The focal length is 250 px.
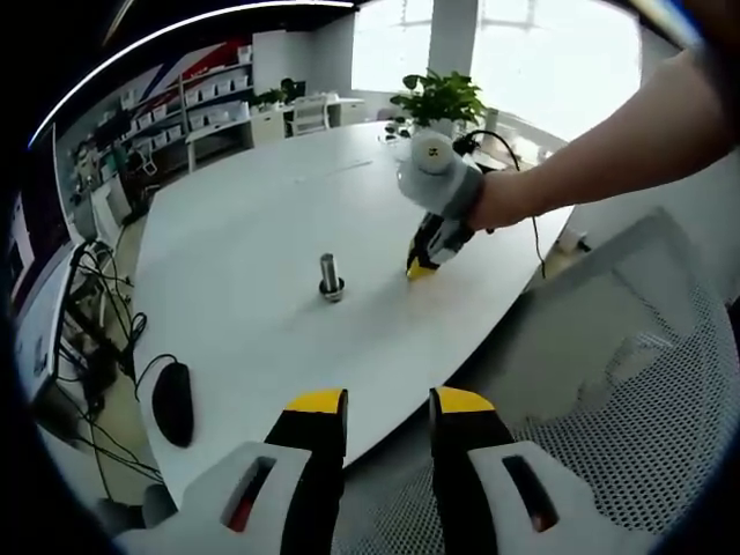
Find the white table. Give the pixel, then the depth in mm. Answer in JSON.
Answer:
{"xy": [232, 232], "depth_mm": 436}

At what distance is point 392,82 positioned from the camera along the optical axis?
2741mm

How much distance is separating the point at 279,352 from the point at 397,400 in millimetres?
152

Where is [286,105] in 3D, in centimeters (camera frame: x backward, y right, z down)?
(-254.9, -136.3, -242.8)

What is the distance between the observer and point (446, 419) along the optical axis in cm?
7.9

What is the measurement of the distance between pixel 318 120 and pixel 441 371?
3096mm

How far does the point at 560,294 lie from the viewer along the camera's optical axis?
284mm

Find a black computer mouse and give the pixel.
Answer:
(171, 398)

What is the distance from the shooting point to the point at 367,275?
36.8cm

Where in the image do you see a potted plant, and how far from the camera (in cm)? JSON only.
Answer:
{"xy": [438, 98], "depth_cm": 79.7}

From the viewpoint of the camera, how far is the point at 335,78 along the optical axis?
127.67 inches

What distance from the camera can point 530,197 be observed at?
0.684ft

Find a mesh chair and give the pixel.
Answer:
(613,393)

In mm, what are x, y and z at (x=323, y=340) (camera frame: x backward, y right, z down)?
(-288, -75, 72)

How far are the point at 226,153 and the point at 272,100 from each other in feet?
5.06

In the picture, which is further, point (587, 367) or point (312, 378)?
point (312, 378)

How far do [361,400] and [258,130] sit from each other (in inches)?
130.62

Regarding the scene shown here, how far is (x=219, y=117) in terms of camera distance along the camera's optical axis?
87.15 inches

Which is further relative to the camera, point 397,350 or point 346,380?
point 397,350

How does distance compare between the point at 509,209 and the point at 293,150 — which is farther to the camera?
the point at 293,150

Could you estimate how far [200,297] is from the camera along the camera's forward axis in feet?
1.04

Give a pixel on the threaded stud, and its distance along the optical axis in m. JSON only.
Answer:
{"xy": [330, 275], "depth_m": 0.305}
